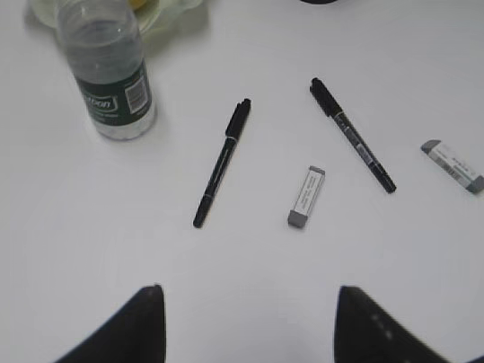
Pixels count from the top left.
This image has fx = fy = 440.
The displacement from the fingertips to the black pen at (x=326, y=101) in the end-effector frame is 8.0cm right, 0.7cm up and 33.9cm forward.
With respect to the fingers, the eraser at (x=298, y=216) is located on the right.
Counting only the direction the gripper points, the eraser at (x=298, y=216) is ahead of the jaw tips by 24.1cm.
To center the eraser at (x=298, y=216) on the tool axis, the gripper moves 4.5cm right and 7.4cm down.
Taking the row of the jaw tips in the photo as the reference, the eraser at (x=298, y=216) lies above it.
